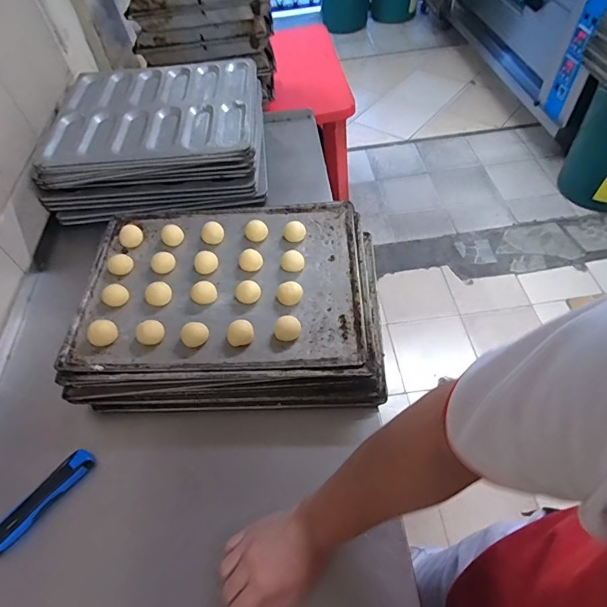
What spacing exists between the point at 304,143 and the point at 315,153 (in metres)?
0.07

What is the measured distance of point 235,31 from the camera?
1.27 meters

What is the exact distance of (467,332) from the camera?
164.6 cm

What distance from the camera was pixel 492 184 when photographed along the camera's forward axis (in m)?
2.27

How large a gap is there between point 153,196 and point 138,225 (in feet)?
0.40

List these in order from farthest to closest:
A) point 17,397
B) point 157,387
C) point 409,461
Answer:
1. point 17,397
2. point 157,387
3. point 409,461

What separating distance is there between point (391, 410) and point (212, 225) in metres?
1.05

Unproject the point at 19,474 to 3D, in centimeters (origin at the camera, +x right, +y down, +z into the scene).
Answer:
(-43.8, 26.4, 62.8)

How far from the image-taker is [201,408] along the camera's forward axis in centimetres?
60.7

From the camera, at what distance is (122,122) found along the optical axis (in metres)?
0.84

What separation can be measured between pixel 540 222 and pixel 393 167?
834 mm

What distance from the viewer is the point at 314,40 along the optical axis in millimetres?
1725

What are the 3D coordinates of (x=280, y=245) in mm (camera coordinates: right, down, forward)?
(-41, -102, 724)

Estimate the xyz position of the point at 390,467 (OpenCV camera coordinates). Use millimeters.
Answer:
(85, 160, 398)

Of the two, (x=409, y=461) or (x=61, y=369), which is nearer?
(x=409, y=461)

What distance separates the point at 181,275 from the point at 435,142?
2330mm

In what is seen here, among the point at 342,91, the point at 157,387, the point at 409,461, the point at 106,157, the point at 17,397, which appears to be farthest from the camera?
the point at 342,91

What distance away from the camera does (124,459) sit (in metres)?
0.60

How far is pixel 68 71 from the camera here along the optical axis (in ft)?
3.46

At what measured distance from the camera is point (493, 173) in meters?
2.31

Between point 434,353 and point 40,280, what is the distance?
132.7 cm

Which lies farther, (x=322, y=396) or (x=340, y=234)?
(x=340, y=234)

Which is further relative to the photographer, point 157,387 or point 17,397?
point 17,397
